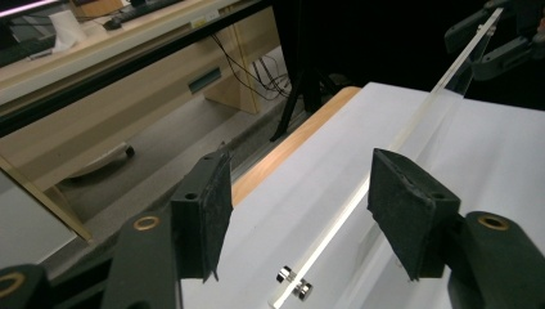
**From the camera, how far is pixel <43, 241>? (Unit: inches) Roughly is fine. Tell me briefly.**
It's about 44 inches away.

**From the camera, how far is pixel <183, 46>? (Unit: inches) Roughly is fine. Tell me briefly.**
It's about 39 inches away.

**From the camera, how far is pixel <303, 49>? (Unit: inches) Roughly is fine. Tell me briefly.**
It's about 50 inches away.

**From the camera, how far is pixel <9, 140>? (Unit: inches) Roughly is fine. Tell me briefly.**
It's about 39 inches away.

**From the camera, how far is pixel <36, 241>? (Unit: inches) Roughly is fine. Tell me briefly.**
It's about 44 inches away.

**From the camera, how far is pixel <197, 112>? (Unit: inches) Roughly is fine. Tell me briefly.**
It's about 78 inches away.

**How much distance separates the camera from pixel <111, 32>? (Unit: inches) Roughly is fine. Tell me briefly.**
The camera is 45 inches from pixel <111, 32>.

